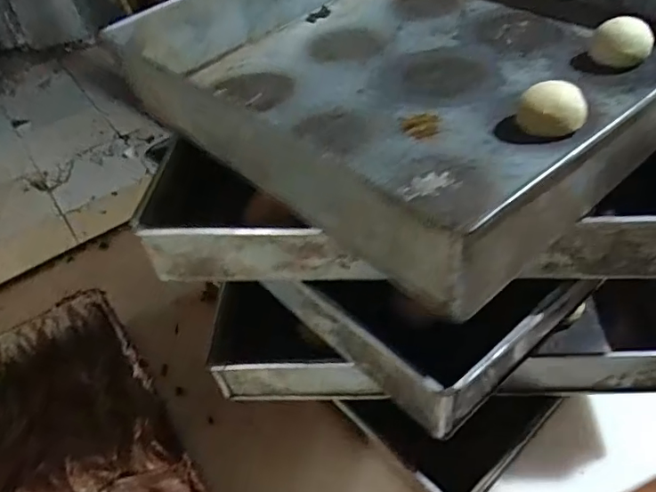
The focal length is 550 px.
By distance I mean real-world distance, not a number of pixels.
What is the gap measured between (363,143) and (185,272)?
6.69 inches

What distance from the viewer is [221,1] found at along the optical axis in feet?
1.737

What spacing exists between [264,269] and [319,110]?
153mm

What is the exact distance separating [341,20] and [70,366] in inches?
19.14

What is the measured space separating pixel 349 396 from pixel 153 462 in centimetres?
17.0

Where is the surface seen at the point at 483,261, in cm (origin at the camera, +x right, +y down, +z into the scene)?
(7.7, 0.7, 27.0)

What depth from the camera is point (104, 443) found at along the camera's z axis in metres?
0.577

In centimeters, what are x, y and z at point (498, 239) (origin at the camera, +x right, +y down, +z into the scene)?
(8.5, -0.3, 26.9)

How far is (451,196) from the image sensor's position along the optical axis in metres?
0.369

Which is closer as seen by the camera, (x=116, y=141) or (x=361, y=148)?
(x=361, y=148)

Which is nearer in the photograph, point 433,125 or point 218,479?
point 433,125

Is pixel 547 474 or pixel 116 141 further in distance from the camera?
pixel 116 141

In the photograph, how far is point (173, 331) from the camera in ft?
2.184

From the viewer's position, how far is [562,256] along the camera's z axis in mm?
367

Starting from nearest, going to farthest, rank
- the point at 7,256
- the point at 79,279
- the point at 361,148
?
the point at 361,148
the point at 79,279
the point at 7,256

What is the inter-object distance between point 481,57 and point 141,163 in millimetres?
2038

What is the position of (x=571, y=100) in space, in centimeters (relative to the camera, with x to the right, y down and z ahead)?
(18.0, -10.8, 39.5)

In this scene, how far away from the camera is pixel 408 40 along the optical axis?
0.541 m

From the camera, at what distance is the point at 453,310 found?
0.283 meters

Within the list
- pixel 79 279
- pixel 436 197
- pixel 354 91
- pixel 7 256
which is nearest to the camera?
pixel 436 197

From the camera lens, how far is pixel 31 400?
2.013ft

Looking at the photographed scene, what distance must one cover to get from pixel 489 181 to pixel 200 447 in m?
0.381

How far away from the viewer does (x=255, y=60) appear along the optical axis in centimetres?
54.4
